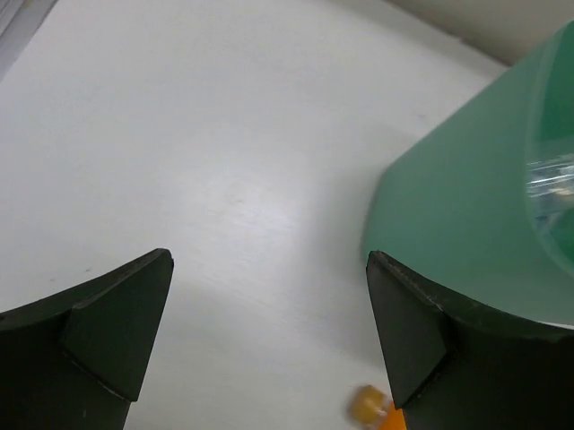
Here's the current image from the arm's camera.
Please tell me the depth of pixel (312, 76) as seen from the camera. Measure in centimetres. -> roughly 49.0 centimeters
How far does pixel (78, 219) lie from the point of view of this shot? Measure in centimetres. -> roughly 38.6 centimeters
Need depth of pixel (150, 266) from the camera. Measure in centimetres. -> roughly 12.9 centimeters
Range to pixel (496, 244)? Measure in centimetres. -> roughly 22.8 centimeters
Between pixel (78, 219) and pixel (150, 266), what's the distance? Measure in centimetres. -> roughly 31.2 centimeters
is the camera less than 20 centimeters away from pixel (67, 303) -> yes
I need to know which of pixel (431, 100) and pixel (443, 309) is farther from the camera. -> pixel (431, 100)
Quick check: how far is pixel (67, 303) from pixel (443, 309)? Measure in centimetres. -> roughly 9.3 centimeters
